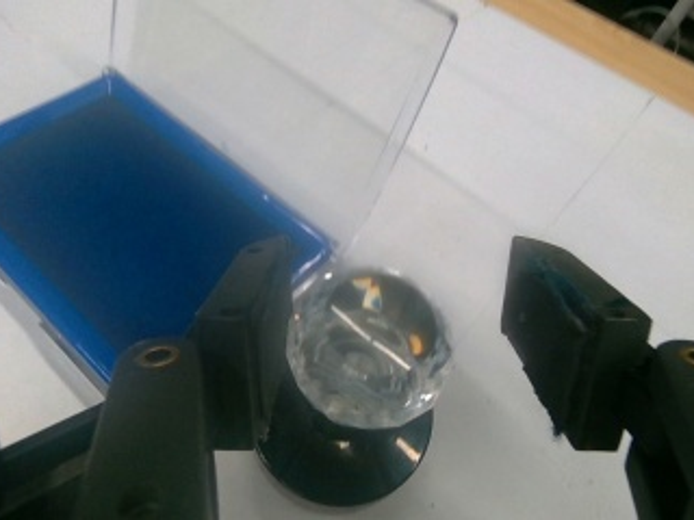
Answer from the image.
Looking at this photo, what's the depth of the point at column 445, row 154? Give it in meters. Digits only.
0.226
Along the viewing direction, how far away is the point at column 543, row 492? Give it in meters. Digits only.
0.147
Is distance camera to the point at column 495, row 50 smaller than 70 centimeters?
yep
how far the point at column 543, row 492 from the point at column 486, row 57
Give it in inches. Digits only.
9.2
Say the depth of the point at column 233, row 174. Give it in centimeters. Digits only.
18.4
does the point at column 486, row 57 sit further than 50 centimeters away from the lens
nope
